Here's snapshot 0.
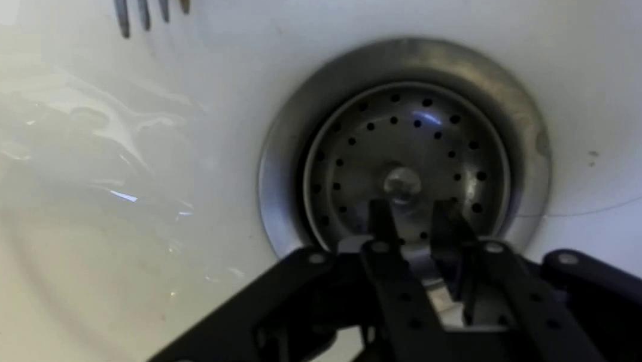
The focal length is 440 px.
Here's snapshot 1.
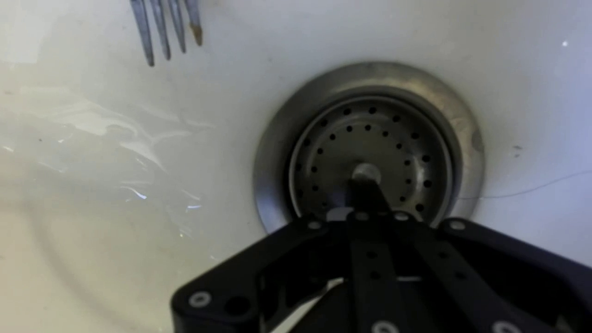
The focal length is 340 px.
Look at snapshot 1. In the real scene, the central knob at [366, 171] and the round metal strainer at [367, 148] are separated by 12mm, point to point.
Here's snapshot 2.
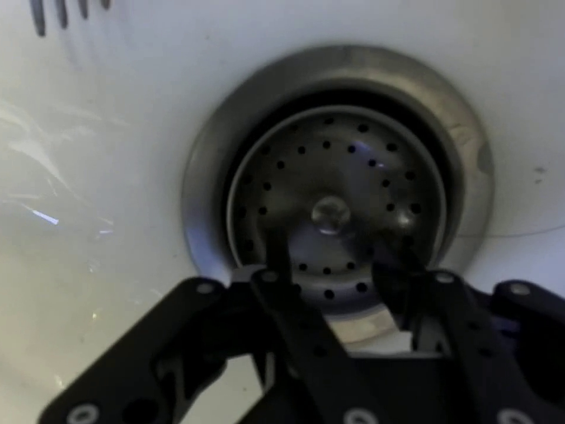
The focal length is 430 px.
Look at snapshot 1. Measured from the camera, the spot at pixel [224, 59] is 145mm away.
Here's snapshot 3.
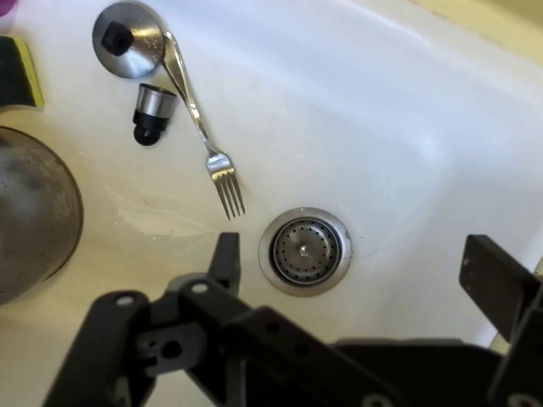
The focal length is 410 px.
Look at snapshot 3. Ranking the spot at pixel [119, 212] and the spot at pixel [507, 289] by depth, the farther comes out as the spot at pixel [119, 212].
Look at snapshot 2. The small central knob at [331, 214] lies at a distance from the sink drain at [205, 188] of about 46mm.
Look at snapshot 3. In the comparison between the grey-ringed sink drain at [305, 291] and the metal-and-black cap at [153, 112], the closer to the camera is the metal-and-black cap.
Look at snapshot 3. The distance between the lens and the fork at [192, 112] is 453mm.
